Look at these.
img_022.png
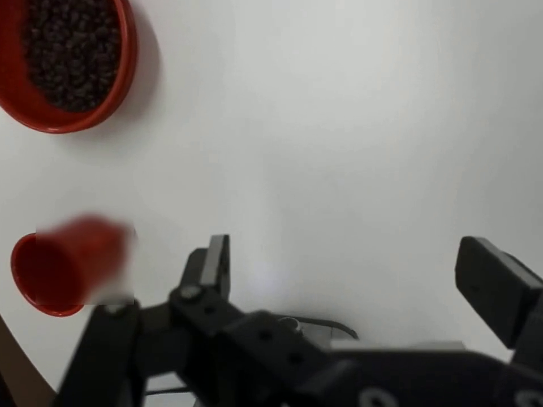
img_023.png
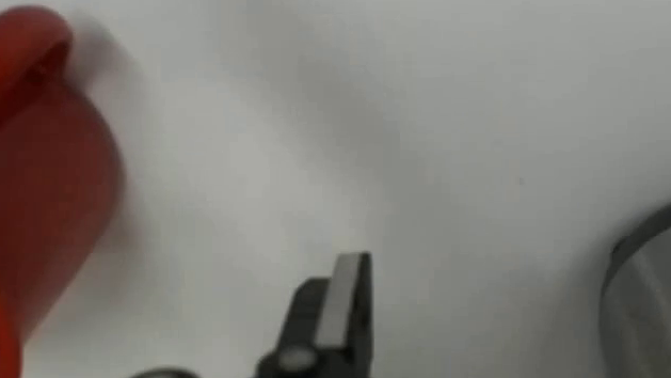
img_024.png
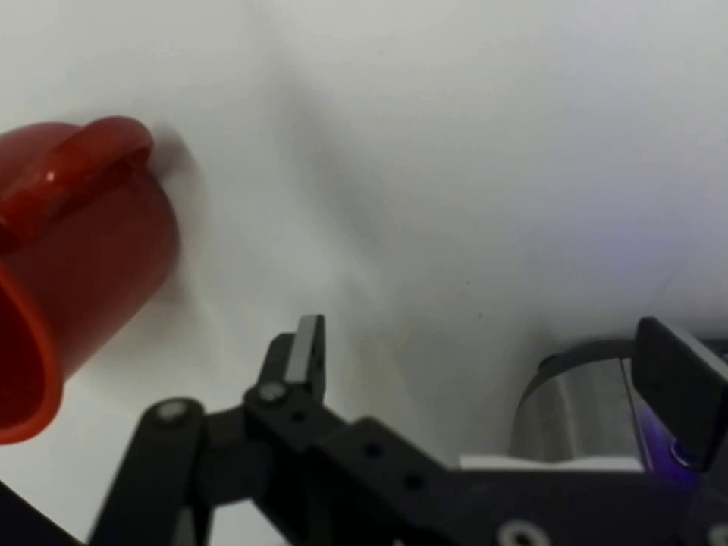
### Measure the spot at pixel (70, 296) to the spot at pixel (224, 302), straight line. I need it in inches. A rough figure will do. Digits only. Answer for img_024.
3

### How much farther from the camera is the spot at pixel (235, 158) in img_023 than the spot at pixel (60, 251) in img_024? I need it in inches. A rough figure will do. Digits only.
3

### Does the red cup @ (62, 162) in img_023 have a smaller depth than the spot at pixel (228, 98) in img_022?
yes

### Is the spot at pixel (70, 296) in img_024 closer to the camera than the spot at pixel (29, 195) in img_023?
yes

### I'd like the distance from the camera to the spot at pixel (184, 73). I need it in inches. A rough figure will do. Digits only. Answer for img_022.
16

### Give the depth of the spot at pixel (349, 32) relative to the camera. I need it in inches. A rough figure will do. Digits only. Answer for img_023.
9

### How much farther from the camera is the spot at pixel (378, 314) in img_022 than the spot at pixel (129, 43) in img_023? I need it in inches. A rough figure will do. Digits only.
7

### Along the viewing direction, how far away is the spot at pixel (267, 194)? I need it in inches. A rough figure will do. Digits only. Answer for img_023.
10

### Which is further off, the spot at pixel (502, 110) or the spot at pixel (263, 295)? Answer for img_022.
spot at pixel (263, 295)

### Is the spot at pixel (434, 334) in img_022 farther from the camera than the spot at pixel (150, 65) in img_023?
yes

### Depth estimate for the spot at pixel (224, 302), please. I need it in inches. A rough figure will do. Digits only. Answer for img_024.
9

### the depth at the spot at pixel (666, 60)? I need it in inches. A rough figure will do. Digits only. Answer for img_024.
6

